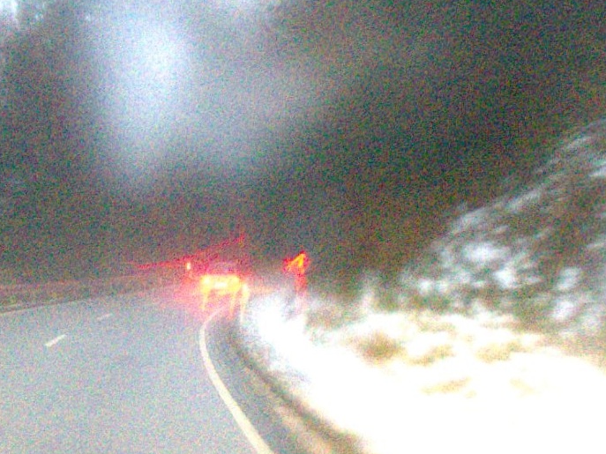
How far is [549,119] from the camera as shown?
15648mm

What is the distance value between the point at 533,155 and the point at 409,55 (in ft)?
89.5

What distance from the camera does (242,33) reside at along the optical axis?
2173 inches

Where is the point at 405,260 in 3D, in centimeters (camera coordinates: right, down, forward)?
(140, 45, 2013)

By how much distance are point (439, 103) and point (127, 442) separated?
28.9 m

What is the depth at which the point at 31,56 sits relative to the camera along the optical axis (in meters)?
64.5

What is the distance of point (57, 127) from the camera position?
215 feet

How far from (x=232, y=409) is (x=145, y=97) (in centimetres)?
6483

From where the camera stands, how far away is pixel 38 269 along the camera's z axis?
66574 mm

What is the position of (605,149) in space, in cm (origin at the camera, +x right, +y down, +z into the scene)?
(262, -64, 1300)

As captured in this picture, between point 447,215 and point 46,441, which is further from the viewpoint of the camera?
point 447,215

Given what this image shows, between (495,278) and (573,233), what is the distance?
1.89m

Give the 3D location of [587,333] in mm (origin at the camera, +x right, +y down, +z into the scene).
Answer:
(2364, 856, 12382)

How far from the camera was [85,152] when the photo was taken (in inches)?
2597

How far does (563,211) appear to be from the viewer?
1395 cm

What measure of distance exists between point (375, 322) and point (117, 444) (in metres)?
10.1

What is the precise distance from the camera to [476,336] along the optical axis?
15.2 metres

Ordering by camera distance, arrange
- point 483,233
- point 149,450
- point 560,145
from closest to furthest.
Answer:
point 149,450 → point 560,145 → point 483,233

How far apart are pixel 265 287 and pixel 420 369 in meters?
25.6

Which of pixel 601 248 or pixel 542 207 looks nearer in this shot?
pixel 601 248

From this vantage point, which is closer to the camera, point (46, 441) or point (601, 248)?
point (46, 441)

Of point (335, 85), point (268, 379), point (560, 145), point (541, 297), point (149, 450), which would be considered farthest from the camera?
point (335, 85)

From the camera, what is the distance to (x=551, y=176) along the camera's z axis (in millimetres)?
15197
